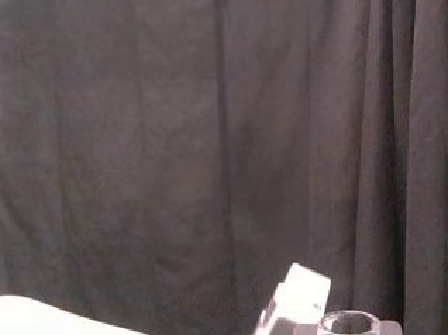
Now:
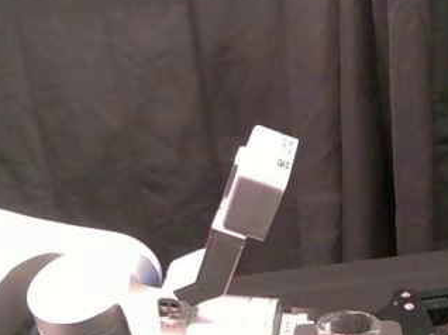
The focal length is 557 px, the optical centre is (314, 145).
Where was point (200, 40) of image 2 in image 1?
[227, 127]
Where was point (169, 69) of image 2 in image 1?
[195, 152]
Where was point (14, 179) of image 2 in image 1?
[33, 245]
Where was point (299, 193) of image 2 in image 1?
hidden
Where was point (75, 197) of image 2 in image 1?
[89, 268]
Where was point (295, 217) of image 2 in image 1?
hidden
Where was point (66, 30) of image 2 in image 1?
[102, 107]
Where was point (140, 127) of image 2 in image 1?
[160, 205]
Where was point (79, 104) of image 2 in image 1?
[105, 178]
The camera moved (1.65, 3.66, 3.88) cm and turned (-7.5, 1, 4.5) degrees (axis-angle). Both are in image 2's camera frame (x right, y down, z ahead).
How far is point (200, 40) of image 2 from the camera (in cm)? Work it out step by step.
In image 1: (227, 127)
Lens distortion: small
With the camera's turn undone = (227, 127) rotated by (7.5, -1, -4.5) degrees = (212, 61)
Disparity in y = 61 - 40 = 21 px
Pixels from centre = 61 - 145 = -84 px
Depth = (focal length * move down - pixels from centre * move ahead) / disparity = (557 * 3.66 - (-84) * 3.88) / 21 = (2038.62 - (-325.92)) / 21 = 2364.54 / 21 = 112.6 cm
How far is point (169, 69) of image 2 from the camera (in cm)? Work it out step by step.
In image 1: (195, 152)
Lens distortion: small
With the camera's turn undone = (195, 152) rotated by (7.5, -1, -4.5) degrees = (182, 89)
Disparity in y = 89 - 69 = 20 px
Pixels from centre = 89 - 145 = -56 px
Depth = (focal length * move down - pixels from centre * move ahead) / disparity = (557 * 3.66 - (-56) * 3.88) / 20 = (2038.62 - (-217.28)) / 20 = 2255.9 / 20 = 112.8 cm
